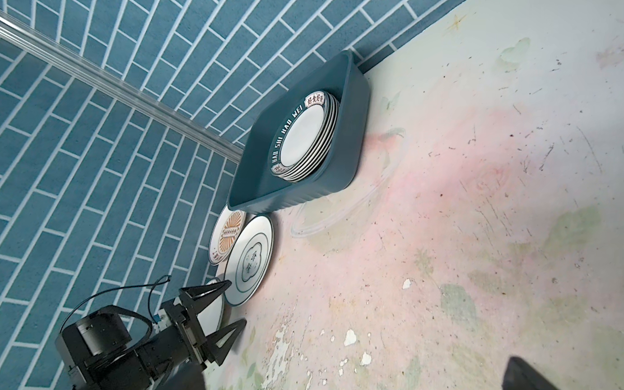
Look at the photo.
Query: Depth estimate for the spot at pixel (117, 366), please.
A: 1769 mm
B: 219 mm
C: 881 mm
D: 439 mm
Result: D
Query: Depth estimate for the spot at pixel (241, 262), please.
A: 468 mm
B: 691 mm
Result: B
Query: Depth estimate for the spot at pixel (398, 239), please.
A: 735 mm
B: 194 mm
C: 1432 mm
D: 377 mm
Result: D
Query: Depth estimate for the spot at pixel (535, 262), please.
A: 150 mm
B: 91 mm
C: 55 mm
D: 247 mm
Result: D
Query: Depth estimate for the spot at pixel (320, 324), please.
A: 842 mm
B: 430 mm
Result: B
